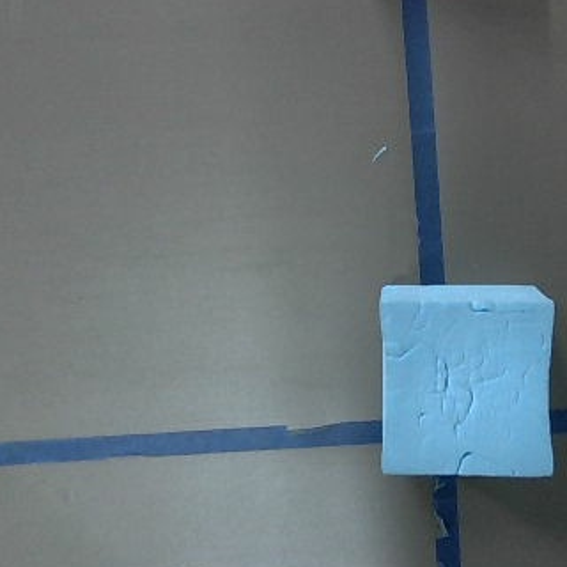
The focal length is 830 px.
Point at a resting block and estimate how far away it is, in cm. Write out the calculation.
Location: (466, 349)
Edges: (383, 380), (548, 380)
Size in pixels = 548 - 383 = 165 px
Physical size: about 6.1 cm
Distance from the camera = focal length * physical size / size in pixels = 830 * 6.1 / 165 = 30.7 cm
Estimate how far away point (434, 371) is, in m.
0.31
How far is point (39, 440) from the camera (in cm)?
37.8
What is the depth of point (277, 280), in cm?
36.6
